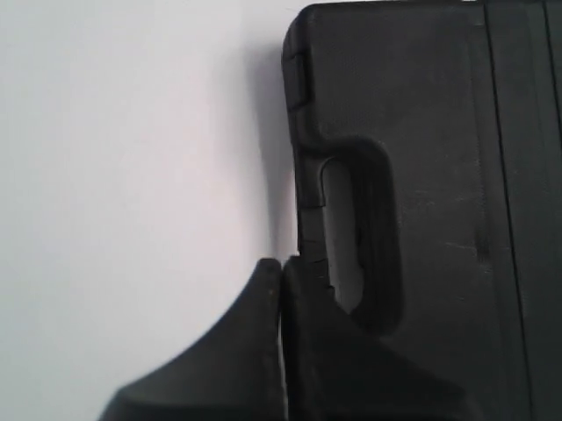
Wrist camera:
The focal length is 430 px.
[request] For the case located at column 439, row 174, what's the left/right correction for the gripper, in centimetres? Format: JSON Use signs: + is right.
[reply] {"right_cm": 9.1}
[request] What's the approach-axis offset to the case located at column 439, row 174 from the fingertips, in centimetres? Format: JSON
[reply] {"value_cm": 13.8}
